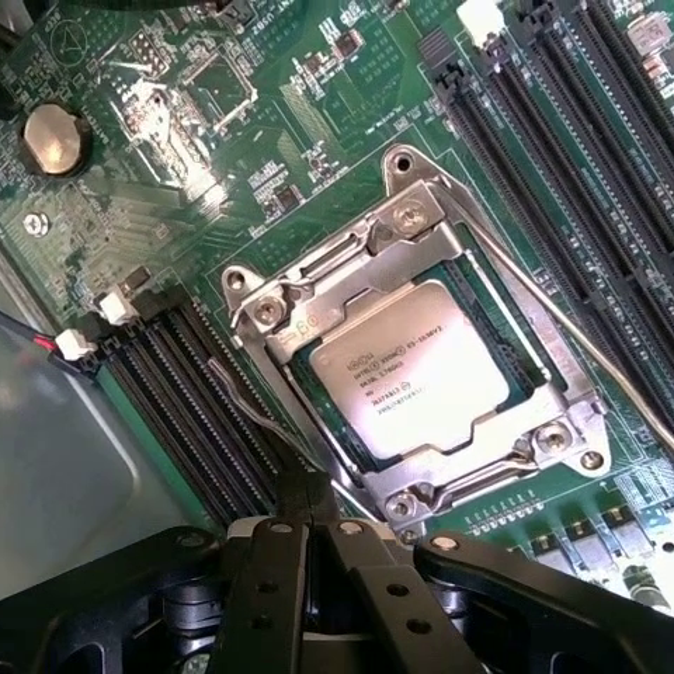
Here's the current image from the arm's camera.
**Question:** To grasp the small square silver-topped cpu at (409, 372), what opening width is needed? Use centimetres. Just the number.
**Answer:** 4.2

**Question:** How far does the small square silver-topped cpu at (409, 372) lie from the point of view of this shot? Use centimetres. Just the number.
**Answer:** 15.0

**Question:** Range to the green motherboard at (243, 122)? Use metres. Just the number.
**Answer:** 0.153

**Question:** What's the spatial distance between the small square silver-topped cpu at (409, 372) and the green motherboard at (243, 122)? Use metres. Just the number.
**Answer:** 0.083

